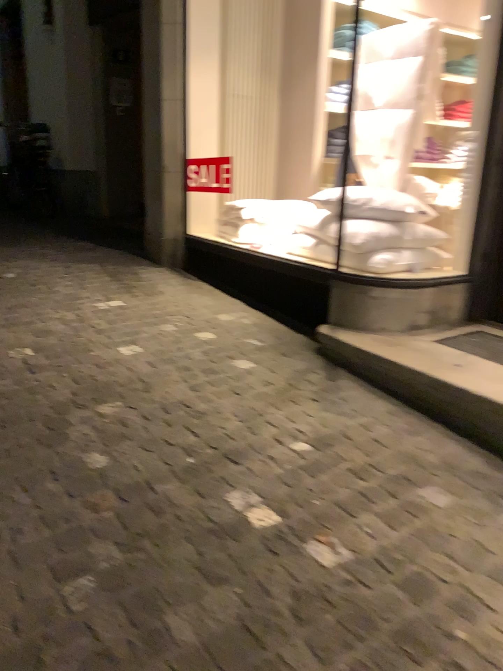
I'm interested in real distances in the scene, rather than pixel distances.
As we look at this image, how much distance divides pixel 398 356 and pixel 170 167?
8.83 ft

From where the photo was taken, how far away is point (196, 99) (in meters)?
4.36

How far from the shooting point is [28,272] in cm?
418

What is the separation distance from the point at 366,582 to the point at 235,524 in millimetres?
415

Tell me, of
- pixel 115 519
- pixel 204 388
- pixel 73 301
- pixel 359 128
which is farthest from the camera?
pixel 359 128

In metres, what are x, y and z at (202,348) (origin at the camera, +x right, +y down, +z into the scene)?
(-0.26, 0.11, 2.98)

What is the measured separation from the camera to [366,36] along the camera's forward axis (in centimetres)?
373

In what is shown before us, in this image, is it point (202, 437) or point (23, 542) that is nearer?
point (23, 542)

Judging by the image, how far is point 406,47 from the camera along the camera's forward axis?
11.4ft

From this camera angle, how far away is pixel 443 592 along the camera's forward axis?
4.87 ft

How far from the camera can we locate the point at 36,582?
1423 millimetres

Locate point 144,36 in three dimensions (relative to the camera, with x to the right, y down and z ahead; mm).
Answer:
(-849, -2325, 4398)

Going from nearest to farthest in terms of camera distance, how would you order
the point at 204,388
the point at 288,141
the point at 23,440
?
the point at 23,440 → the point at 204,388 → the point at 288,141

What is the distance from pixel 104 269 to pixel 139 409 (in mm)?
2298

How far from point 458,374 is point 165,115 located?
3.18 m

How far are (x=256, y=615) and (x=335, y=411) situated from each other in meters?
1.14

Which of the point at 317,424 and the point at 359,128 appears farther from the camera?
the point at 359,128

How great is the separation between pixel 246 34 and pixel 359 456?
3.76 meters

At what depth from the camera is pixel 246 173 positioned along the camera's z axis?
475 centimetres

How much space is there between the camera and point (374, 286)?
295cm

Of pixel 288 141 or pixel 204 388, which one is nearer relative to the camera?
pixel 204 388

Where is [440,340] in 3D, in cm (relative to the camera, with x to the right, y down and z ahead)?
(98, 7, 284)

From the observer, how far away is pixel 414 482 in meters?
1.93
